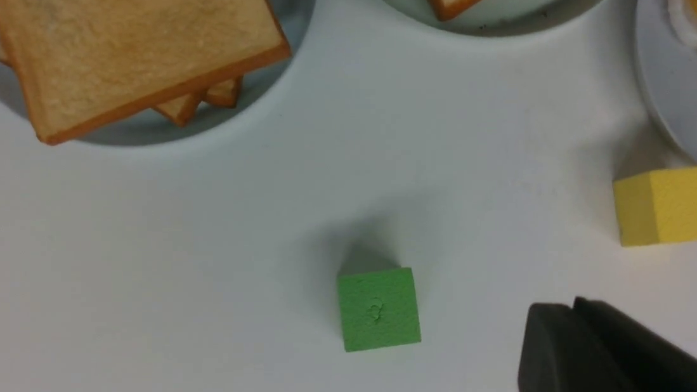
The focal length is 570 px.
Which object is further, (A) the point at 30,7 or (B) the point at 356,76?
(B) the point at 356,76

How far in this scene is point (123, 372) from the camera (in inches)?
11.35

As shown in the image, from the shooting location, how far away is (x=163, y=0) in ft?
0.86

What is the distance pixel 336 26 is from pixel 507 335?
0.19 m

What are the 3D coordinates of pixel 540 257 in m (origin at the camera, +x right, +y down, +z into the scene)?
(0.103, 0.033, 0.310)

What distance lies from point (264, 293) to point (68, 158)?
0.410 ft

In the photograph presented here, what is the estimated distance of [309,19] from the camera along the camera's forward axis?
0.996 feet

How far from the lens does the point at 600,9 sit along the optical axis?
1.085 ft

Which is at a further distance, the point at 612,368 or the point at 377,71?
the point at 377,71

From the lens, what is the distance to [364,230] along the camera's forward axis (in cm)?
30.6

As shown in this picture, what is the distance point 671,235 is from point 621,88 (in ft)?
0.30

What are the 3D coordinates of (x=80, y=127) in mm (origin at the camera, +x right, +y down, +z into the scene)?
(-119, -31, 255)

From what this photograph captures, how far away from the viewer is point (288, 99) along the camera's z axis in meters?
0.31

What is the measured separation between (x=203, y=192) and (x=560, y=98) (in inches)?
8.00

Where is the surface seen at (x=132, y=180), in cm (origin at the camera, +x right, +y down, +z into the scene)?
(-11.3, -0.8, 30.2)

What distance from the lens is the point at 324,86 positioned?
0.32 meters

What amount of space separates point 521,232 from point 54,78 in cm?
24.2

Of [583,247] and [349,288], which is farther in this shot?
[583,247]

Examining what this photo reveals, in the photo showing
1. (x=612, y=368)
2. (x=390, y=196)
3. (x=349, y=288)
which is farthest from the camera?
(x=390, y=196)

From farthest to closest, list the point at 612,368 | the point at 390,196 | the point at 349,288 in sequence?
the point at 390,196 > the point at 349,288 > the point at 612,368

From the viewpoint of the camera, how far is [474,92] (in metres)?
0.32

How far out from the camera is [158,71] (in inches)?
10.21

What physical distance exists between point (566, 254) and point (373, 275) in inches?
4.49
